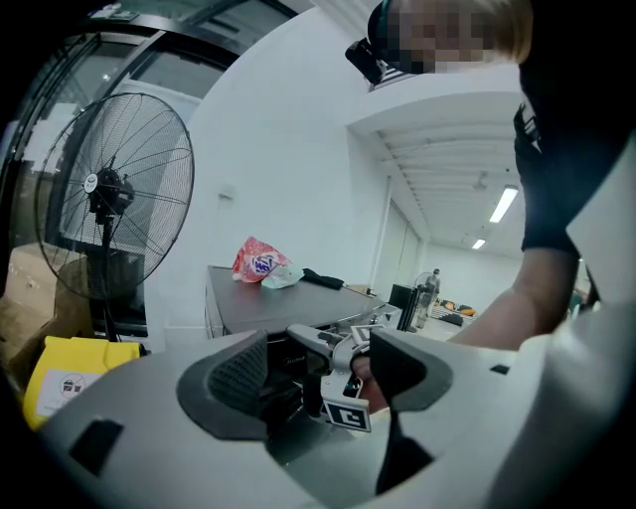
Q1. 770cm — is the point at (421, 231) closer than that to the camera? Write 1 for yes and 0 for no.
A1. 1

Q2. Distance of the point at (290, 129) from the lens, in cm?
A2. Close to 97.9cm.

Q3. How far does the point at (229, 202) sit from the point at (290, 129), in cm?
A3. Looks like 76.7cm.

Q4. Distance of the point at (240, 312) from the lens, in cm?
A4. Roughly 28.4cm.

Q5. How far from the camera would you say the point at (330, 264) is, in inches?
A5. The depth is 61.2in.

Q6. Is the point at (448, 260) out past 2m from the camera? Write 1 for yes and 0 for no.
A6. 1

